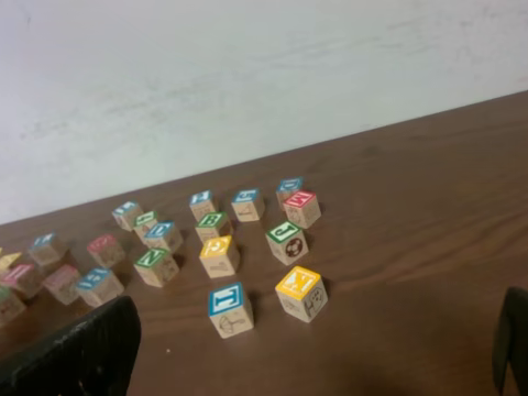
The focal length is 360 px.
Operator: Determine whether the yellow block located at (299,281) is within 10 cm of the end-effector fingertips. Answer in JSON.
Robot: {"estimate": false}
